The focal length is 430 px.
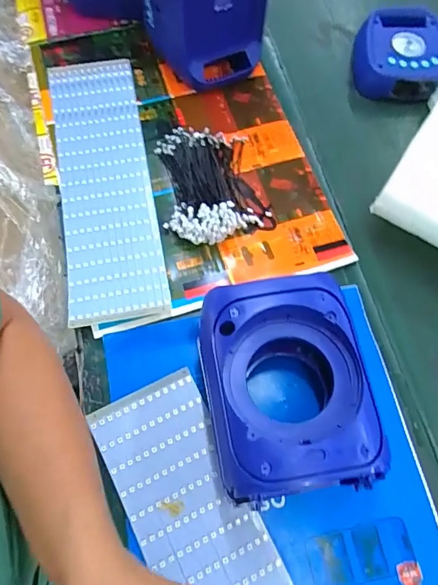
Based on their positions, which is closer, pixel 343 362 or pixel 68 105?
pixel 343 362

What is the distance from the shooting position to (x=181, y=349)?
542mm

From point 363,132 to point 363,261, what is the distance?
0.250 metres

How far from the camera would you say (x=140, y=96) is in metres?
0.720

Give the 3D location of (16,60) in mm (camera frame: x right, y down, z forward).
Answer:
(-493, -561, 1092)

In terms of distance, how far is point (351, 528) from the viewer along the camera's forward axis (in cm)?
46.9

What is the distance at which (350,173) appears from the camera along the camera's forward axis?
0.788 metres

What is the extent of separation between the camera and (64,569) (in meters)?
0.239

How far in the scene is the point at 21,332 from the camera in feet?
1.074

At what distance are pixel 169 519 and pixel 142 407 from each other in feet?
0.419

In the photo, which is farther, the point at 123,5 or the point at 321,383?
the point at 123,5

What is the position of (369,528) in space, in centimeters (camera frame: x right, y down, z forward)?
(16.9, 26.4, 46.9)

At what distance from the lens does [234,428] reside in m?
0.427

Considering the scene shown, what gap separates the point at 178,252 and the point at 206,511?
0.332 meters

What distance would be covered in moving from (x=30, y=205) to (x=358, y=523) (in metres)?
0.899

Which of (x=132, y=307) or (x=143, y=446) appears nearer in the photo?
(x=143, y=446)

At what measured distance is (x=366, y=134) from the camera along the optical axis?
76.7cm

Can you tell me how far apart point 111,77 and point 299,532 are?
69.6 centimetres

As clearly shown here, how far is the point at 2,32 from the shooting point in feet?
3.722

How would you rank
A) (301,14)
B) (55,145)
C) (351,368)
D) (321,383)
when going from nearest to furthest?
(351,368) < (321,383) < (55,145) < (301,14)

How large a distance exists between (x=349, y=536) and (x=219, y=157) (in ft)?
1.733

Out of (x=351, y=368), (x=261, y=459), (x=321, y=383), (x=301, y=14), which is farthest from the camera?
(x=301, y=14)

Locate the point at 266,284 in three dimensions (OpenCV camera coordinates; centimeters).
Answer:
(5.1, -0.8, 47.3)
